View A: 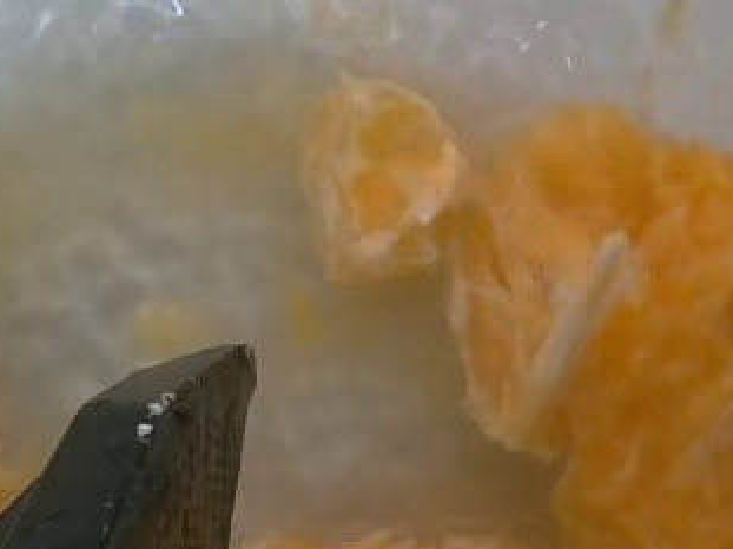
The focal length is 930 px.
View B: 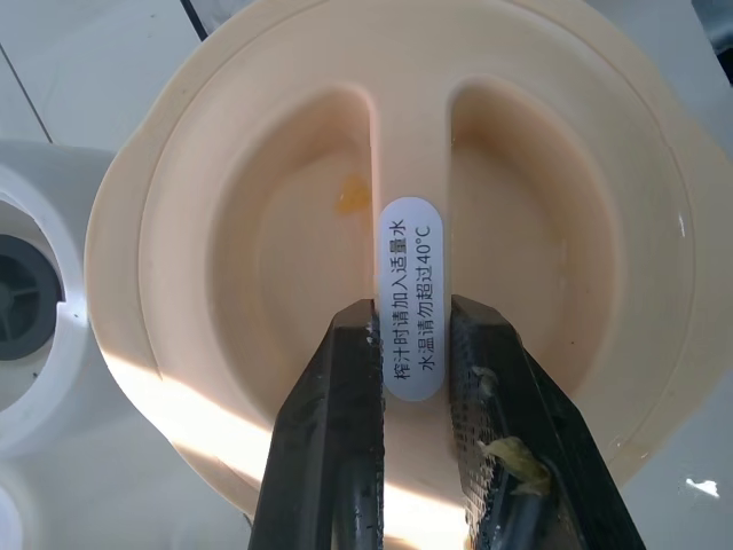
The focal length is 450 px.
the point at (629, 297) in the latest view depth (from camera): 97 mm
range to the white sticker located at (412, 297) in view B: 87 mm
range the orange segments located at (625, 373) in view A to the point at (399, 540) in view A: 34 mm
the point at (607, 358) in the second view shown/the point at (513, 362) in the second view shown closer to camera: the point at (513, 362) in the second view shown
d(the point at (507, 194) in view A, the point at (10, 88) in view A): 66 mm
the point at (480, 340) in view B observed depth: 76 mm
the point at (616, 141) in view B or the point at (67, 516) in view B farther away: the point at (67, 516) in view B
